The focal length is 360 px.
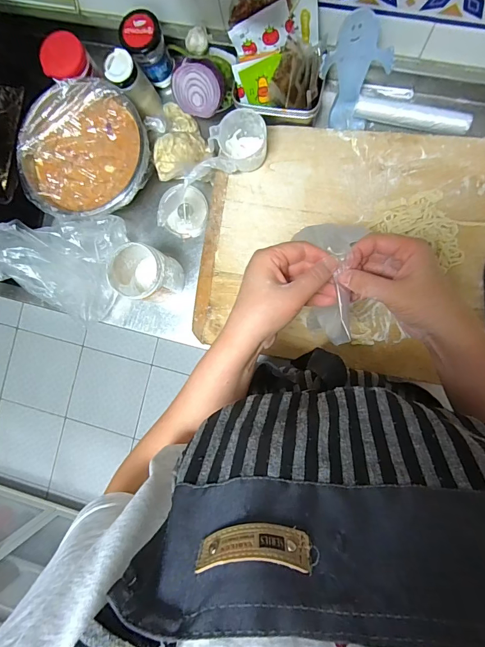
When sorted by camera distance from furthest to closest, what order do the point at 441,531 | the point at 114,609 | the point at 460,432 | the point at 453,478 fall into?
the point at 460,432, the point at 453,478, the point at 441,531, the point at 114,609

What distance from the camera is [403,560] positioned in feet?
0.55

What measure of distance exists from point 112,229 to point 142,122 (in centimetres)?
17.3

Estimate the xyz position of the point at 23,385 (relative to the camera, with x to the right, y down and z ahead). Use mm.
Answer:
(-940, 266, 1559)

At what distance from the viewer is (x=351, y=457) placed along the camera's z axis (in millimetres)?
228

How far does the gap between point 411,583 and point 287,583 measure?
56mm

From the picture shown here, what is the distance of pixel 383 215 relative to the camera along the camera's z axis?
551 millimetres

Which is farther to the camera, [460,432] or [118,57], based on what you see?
[118,57]

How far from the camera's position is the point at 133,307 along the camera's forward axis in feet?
2.13

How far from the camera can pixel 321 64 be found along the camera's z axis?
0.51 m

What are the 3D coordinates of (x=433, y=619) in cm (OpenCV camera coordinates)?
(7.9, 12.2, 14.5)

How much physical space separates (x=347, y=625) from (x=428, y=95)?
70.4cm

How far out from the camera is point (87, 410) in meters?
1.51

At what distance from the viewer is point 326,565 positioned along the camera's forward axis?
6.71 inches

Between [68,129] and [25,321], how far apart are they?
3.881 feet

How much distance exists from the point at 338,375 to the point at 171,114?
0.52 meters

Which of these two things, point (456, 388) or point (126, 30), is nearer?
point (456, 388)

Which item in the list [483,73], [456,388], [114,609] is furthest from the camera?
[483,73]

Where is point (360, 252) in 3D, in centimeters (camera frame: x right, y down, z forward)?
(11.3, -6.7, 34.4)

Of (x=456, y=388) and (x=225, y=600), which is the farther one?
(x=456, y=388)

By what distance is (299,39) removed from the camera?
1.740 ft

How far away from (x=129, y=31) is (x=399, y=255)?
540mm

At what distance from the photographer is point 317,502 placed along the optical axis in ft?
0.65
